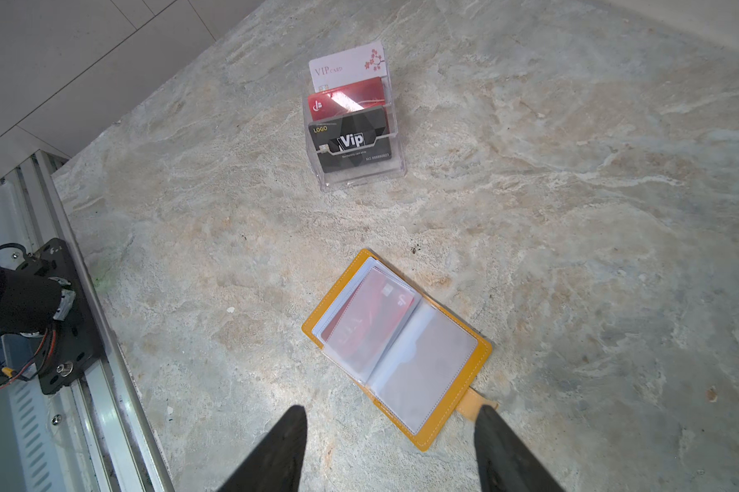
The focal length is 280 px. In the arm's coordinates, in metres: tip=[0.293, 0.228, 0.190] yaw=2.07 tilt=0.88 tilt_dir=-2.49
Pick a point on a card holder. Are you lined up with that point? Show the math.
Card holder: at (413, 356)
Going straight down, the gripper lands at: (414, 401)
Gap right in the picture ≈ 0.001 m
Gap up in the picture ≈ 0.036 m
Picture right, in the arm's axes = (cos(yaw), sin(yaw)) = (cos(2.07), sin(2.07)) = (-0.479, 0.878)
Picture up, in the arm's axes = (-sin(yaw), cos(yaw)) = (-0.878, -0.479)
Move = gap right × picture right + gap up × picture up = 0.001 × (-0.479, 0.878) + 0.036 × (-0.878, -0.479) = (-0.032, -0.016) m
New position = tip + move = (0.293, 0.228) + (-0.032, -0.016) = (0.261, 0.212) m
Length of the move = √((-0.032)² + (-0.016)²) = 0.036 m
Lined up (within 0.02 m)? 0.036 ≥ 0.02, so no
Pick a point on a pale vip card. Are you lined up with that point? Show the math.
Pale vip card: at (358, 64)
Going straight down, the gripper lands at: (414, 401)
Gap right in the picture ≈ -0.044 m
Gap up in the picture ≈ 0.327 m
Picture right, in the arm's axes = (cos(yaw), sin(yaw)) = (cos(2.07), sin(2.07)) = (-0.479, 0.878)
Picture up, in the arm's axes = (-sin(yaw), cos(yaw)) = (-0.878, -0.479)
Move = gap right × picture right + gap up × picture up = -0.044 × (-0.479, 0.878) + 0.327 × (-0.878, -0.479) = (-0.266, -0.195) m
New position = tip + move = (0.293, 0.228) + (-0.266, -0.195) = (0.027, 0.033) m
Length of the move = √((-0.266)² + (-0.195)²) = 0.330 m
Lined up (within 0.02 m)? 0.330 ≥ 0.02, so no
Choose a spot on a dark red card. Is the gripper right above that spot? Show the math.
Dark red card: at (361, 95)
Going straight down, the gripper lands at: (414, 401)
Gap right in the picture ≈ -0.042 m
Gap up in the picture ≈ 0.291 m
Picture right, in the arm's axes = (cos(yaw), sin(yaw)) = (cos(2.07), sin(2.07)) = (-0.479, 0.878)
Picture up, in the arm's axes = (-sin(yaw), cos(yaw)) = (-0.878, -0.479)
Move = gap right × picture right + gap up × picture up = -0.042 × (-0.479, 0.878) + 0.291 × (-0.878, -0.479) = (-0.235, -0.176) m
New position = tip + move = (0.293, 0.228) + (-0.235, -0.176) = (0.058, 0.052) m
Length of the move = √((-0.235)² + (-0.176)²) = 0.294 m
Lined up (within 0.02 m)? 0.294 ≥ 0.02, so no
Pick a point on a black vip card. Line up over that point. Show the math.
Black vip card: at (350, 131)
Going straight down, the gripper lands at: (414, 401)
Gap right in the picture ≈ -0.058 m
Gap up in the picture ≈ 0.259 m
Picture right, in the arm's axes = (cos(yaw), sin(yaw)) = (cos(2.07), sin(2.07)) = (-0.479, 0.878)
Picture up, in the arm's axes = (-sin(yaw), cos(yaw)) = (-0.878, -0.479)
Move = gap right × picture right + gap up × picture up = -0.058 × (-0.479, 0.878) + 0.259 × (-0.878, -0.479) = (-0.200, -0.175) m
New position = tip + move = (0.293, 0.228) + (-0.200, -0.175) = (0.093, 0.053) m
Length of the move = √((-0.200)² + (-0.175)²) = 0.266 m
Lined up before moving (within 0.02 m)? 0.266 ≥ 0.02, so no
